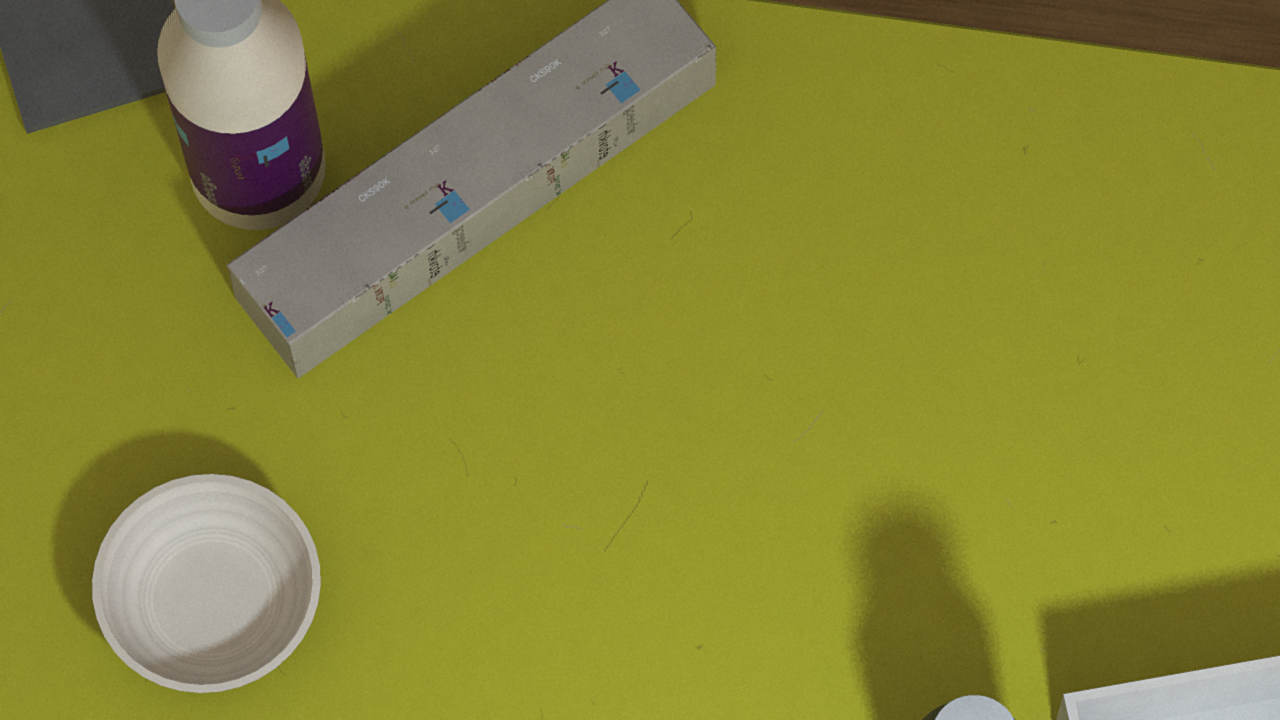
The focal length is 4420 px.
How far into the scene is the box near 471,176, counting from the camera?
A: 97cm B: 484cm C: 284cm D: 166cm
D
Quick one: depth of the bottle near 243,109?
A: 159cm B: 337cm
A
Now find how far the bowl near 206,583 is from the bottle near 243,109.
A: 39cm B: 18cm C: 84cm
B
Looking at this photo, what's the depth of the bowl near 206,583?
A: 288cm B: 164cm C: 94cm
B
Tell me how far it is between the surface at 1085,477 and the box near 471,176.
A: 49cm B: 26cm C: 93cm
B
